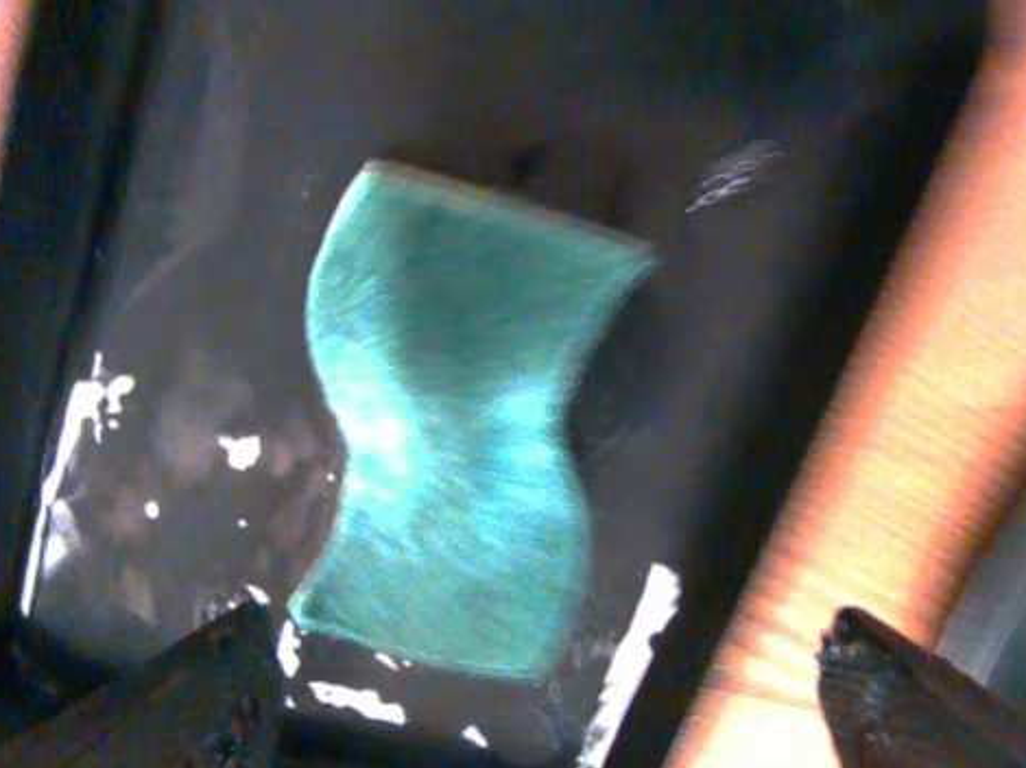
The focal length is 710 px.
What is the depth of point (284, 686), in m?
0.207
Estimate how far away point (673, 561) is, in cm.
20.9
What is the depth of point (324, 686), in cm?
20.8
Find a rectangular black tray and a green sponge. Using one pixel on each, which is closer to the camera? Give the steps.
Rectangular black tray: at (747, 118), depth ~ 17.9 cm
Green sponge: at (470, 284), depth ~ 15.9 cm
Depths: 15.9 < 17.9
Closer: green sponge
